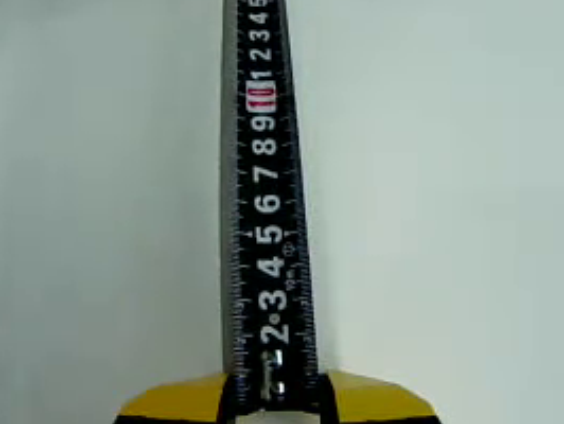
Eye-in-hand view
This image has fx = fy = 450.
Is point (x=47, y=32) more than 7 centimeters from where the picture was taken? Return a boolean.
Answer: True
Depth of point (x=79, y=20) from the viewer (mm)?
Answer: 182 millimeters.
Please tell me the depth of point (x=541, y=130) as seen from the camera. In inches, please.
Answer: 6.5 inches.
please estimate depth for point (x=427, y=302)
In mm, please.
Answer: 141 millimeters.
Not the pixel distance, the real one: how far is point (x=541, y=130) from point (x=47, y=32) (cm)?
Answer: 22.6 centimeters.
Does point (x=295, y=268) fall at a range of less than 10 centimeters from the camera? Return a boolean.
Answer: False
